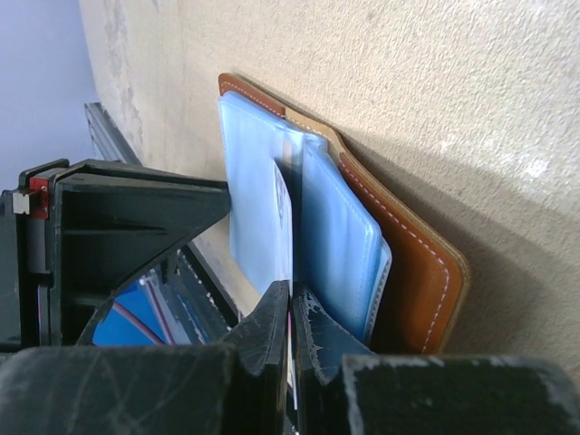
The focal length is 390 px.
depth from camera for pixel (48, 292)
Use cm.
19.2
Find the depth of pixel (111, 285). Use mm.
207
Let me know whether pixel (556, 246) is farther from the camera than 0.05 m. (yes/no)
yes
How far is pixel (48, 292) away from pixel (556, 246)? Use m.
0.209
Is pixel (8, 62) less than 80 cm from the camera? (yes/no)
yes
